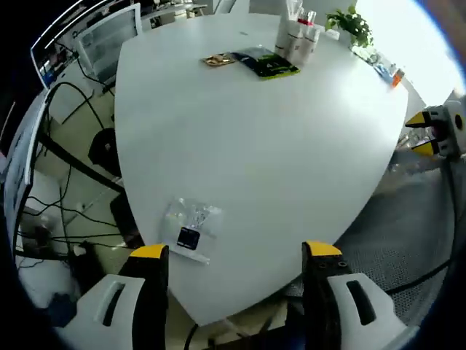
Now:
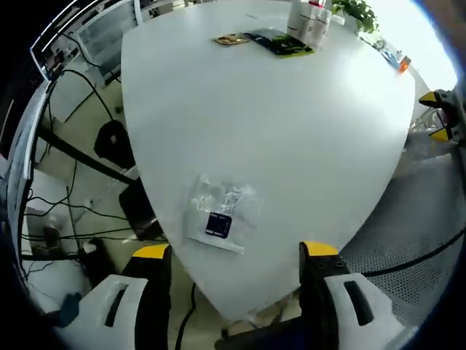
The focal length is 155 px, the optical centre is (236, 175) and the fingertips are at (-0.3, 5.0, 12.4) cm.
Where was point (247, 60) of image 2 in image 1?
[232, 81]
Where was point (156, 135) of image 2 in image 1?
[141, 153]
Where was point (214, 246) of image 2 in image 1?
[184, 256]
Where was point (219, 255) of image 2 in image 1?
[189, 264]
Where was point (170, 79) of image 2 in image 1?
[158, 98]
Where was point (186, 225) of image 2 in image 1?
[161, 237]
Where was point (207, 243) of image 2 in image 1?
[178, 253]
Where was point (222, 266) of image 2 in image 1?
[191, 274]
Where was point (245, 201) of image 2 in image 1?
[211, 219]
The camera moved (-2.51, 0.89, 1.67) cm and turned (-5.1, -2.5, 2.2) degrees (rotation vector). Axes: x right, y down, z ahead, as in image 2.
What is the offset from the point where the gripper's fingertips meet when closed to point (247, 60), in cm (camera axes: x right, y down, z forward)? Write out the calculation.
Same point in image 1: (232, 81)
Lens distortion: too large to triangulate
Depth ≈ 21.4 cm
Right of the camera ≈ 1.9 cm
Down from the camera ≈ -19.9 cm
Offset = (right, down, depth) - fingertips = (1.9, -19.9, 21.4) - (-0.3, 5.0, 12.4) = (2.2, -24.9, 9.0) cm
If I closed now, would that point be between the fingertips? no
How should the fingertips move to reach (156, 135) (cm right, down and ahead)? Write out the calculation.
Same point in image 1: (141, 153)
Lens distortion: too large to triangulate
Depth ≈ 17.1 cm
Right of the camera ≈ -10.0 cm
Down from the camera ≈ -5.0 cm
Offset = (right, down, depth) - fingertips = (-10.0, -5.0, 17.1) - (-0.3, 5.0, 12.4) = (-9.7, -10.0, 4.7) cm
If I closed now, would that point be between the fingertips? no
